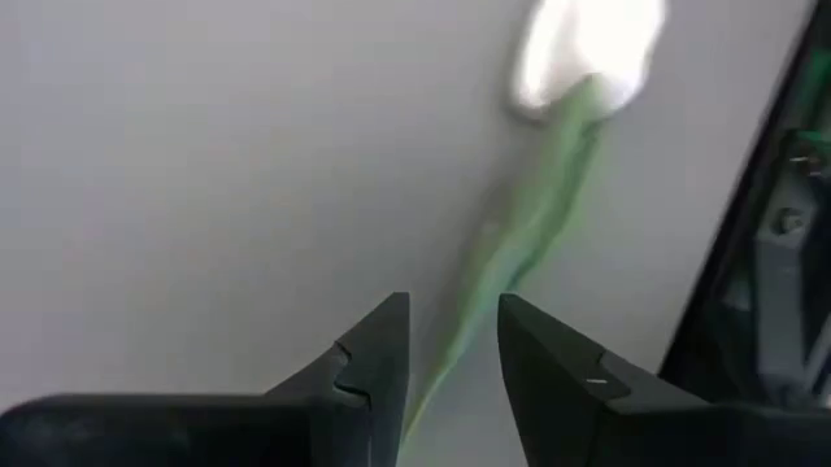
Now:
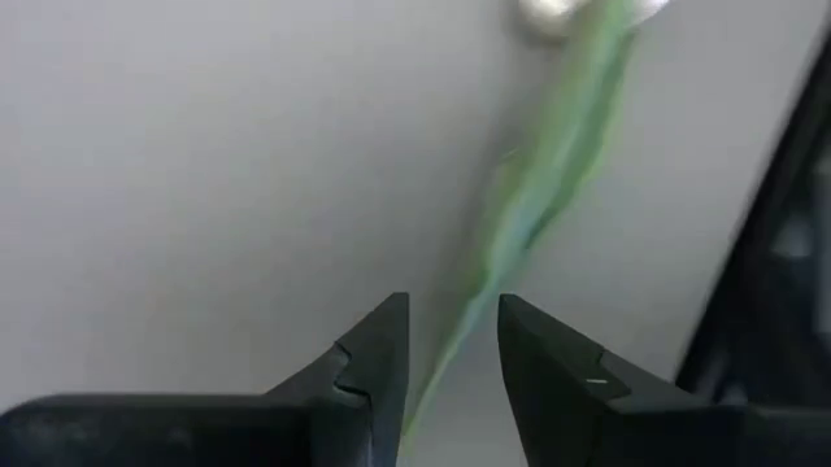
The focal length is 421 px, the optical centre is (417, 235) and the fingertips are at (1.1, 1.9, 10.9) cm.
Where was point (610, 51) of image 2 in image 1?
[576, 141]
